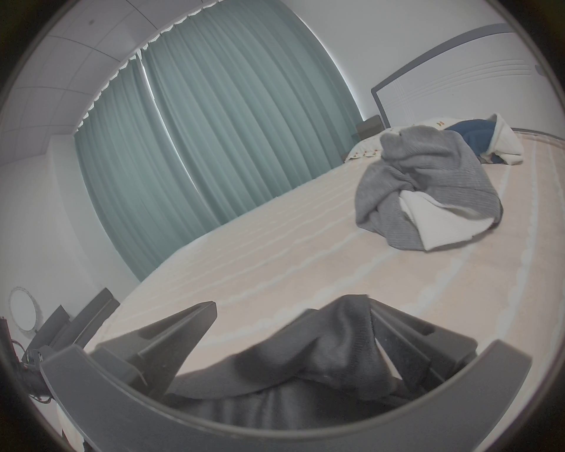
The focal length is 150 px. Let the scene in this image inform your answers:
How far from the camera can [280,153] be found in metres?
1.25

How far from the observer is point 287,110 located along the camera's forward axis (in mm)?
1124

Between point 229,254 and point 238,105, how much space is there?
1314 mm

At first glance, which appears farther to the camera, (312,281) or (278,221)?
(278,221)

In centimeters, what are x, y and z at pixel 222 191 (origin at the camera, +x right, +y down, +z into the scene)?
(-54.8, -31.9, 133.1)

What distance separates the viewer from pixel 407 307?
0.335 ft

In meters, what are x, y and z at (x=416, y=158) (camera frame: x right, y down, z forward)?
(0.185, -0.093, 0.155)

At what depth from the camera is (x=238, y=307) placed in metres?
0.21

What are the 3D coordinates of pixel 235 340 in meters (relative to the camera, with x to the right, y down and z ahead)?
(-0.056, 0.140, 0.156)

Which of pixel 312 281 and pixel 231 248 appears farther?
pixel 231 248

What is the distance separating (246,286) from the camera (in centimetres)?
25.5

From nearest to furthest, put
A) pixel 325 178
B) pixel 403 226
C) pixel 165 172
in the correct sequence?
pixel 403 226, pixel 325 178, pixel 165 172

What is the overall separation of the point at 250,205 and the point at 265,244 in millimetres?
1061

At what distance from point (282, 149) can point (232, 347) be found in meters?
1.36

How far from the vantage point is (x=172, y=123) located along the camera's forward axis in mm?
1069

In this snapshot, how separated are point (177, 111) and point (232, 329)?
1743 millimetres

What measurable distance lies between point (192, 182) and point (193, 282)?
3.995ft

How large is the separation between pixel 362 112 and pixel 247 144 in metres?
1.09

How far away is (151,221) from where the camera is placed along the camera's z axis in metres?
1.37

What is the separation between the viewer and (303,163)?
1.29 metres

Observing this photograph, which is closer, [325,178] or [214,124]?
[325,178]

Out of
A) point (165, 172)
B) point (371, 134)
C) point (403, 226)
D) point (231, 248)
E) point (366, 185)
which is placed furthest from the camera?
point (165, 172)

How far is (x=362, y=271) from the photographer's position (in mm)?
168
